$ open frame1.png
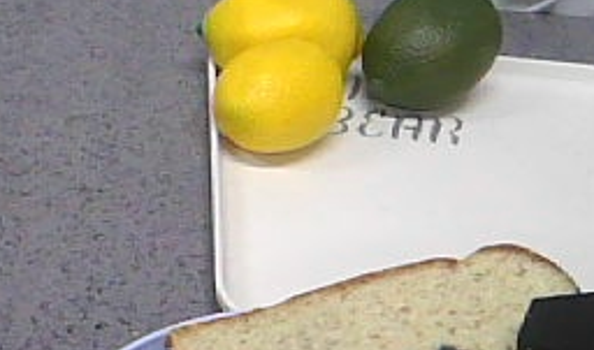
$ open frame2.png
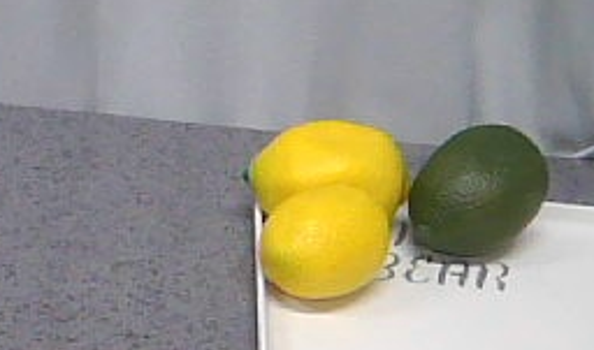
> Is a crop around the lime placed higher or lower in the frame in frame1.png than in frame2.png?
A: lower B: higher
B
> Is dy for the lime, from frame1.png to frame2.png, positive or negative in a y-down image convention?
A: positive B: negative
A
